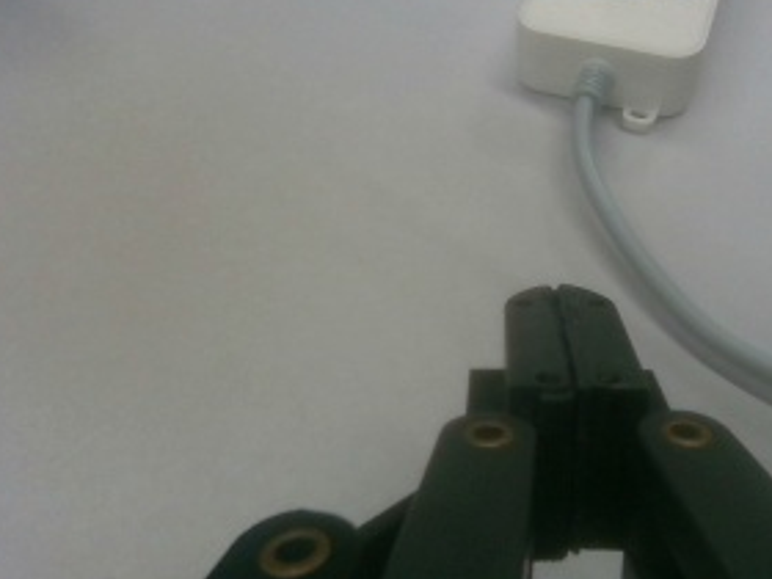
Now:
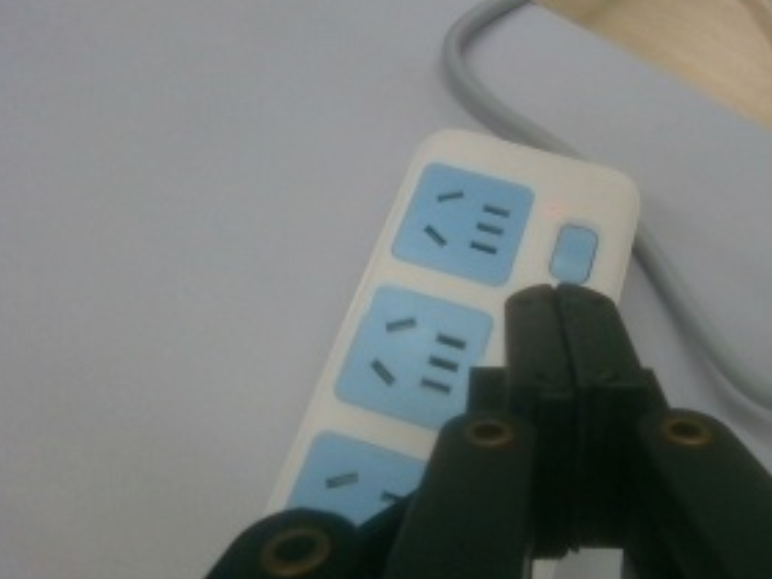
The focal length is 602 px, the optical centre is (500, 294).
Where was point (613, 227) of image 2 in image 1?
out of view
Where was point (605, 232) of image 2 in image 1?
out of view
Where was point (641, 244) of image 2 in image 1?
out of view
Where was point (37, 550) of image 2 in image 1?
[385, 38]
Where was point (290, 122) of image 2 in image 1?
out of view
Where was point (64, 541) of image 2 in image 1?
[401, 35]
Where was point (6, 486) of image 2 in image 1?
[363, 15]
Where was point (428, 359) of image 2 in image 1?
out of view
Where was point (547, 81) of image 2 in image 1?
out of view
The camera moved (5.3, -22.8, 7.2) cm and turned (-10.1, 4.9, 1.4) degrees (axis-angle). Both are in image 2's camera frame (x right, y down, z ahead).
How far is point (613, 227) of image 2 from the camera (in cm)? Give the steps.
Match in image 1: out of view, so can't triangulate
Estimated depth: about 17.9 cm
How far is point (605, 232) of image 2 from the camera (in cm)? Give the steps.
Match in image 1: out of view, so can't triangulate
Estimated depth: about 17.8 cm
